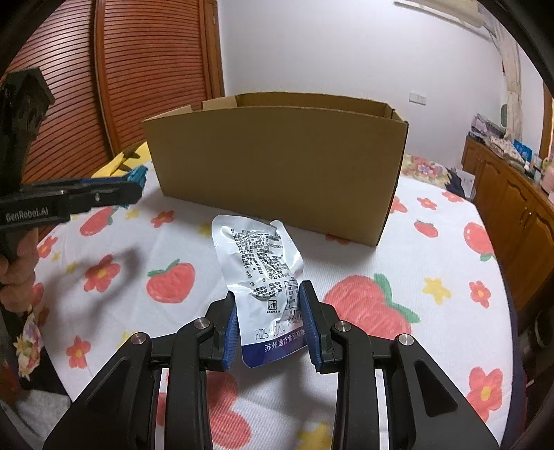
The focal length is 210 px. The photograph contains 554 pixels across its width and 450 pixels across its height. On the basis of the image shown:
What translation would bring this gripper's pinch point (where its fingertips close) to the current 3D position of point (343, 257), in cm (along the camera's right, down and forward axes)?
(6.5, -1.1, 5.7)

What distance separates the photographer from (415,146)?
62.08 inches

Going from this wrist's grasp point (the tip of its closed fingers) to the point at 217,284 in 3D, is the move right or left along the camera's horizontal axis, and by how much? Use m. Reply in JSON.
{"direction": "left", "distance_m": 0.046}

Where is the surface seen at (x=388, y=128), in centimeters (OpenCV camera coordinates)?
(8.2, -7.1, 12.2)

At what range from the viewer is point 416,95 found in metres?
1.28

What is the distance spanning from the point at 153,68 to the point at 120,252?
0.98m

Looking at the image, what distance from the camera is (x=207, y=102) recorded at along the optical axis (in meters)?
0.32

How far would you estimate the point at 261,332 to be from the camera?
9.6 centimetres

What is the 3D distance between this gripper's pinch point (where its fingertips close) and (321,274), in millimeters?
60

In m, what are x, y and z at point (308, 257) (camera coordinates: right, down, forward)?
(0.033, 0.025, 0.189)

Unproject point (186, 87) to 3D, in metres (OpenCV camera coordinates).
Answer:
(-0.463, -0.774, 0.908)

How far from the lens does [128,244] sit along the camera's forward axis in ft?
0.70

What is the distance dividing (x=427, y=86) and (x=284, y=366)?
2.19 m

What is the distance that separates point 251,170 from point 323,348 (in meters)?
0.17

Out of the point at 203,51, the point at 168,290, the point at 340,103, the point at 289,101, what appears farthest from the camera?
the point at 203,51

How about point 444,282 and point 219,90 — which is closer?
point 444,282

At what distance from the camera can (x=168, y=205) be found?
0.28 meters

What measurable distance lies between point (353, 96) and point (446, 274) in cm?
195.3

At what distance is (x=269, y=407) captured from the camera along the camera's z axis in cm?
9.3

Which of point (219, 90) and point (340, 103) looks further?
point (219, 90)

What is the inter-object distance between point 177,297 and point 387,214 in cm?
19.2

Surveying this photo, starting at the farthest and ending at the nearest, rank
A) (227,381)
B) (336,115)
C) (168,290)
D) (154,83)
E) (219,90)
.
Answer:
(219,90), (154,83), (168,290), (336,115), (227,381)

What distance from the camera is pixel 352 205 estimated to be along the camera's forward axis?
176 mm

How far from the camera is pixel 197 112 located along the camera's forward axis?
17.8 cm

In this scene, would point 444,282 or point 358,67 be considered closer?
point 444,282

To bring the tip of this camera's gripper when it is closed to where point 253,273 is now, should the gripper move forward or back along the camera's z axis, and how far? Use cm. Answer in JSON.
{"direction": "back", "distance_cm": 2.2}

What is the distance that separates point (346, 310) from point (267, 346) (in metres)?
0.07
